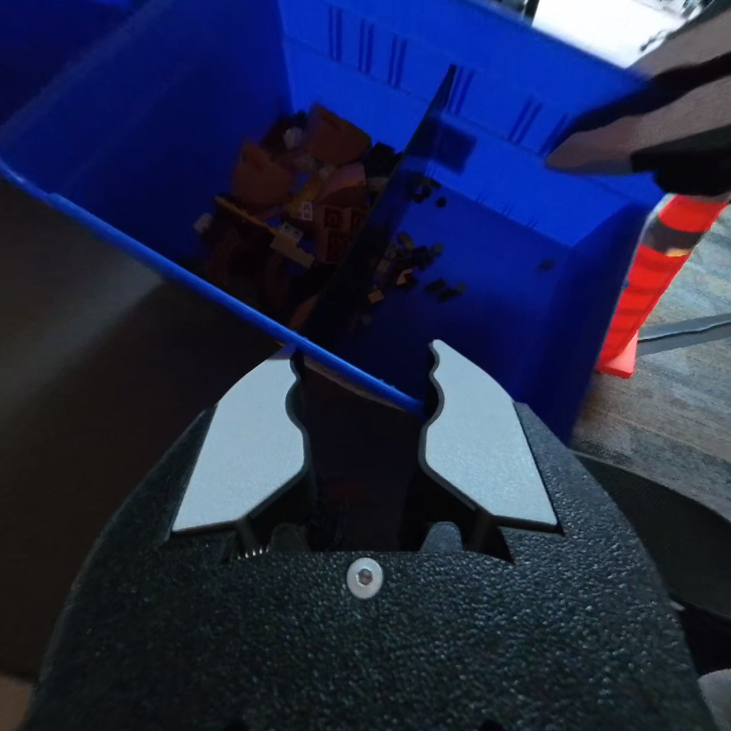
So how far away from us is pixel x=99, y=273 in this picture (m)? 0.217 metres
For the log: distance between pixel x=284, y=74 and pixel x=599, y=313 (m)? 0.283 metres
distance camera pixel x=284, y=74
(Unit: m) 0.236 metres
Give the depth of pixel x=599, y=313 relative to the camera. (Unit: m) 0.176 metres
Depth-wise, pixel x=501, y=396 or pixel x=377, y=148: which comes first? pixel x=501, y=396
How far does pixel x=11, y=6 sit from pixel x=99, y=273 (m)? 0.154 metres
Depth estimate for pixel x=394, y=527, please. (Unit: m) 0.180 metres
Distance, pixel x=394, y=527 to pixel x=377, y=148 (m)? 0.271 metres
